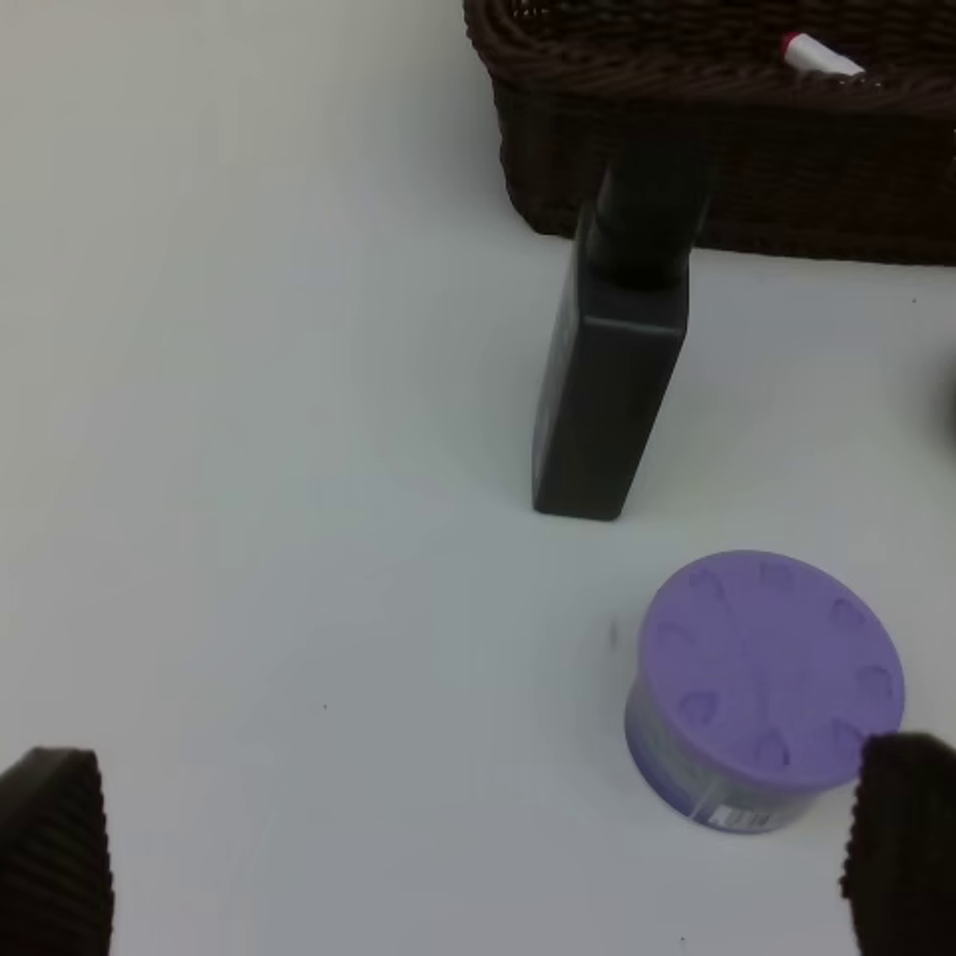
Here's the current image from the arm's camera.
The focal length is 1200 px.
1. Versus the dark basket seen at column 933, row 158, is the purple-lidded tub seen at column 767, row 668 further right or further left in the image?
Left.
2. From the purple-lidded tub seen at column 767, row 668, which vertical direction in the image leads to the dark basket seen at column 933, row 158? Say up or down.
Up.
